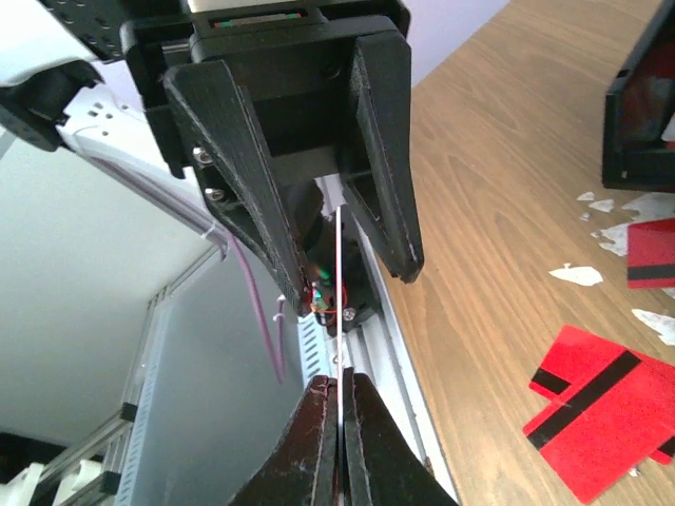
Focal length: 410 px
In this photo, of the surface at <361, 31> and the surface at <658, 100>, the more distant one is the surface at <658, 100>.
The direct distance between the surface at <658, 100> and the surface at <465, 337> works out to 23.0 centimeters.
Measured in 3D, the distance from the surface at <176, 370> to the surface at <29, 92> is 46.7 centimeters.
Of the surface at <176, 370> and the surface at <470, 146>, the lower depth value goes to the surface at <470, 146>.
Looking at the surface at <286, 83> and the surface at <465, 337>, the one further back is the surface at <465, 337>.
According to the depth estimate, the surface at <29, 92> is 37.3 centimeters from the camera.
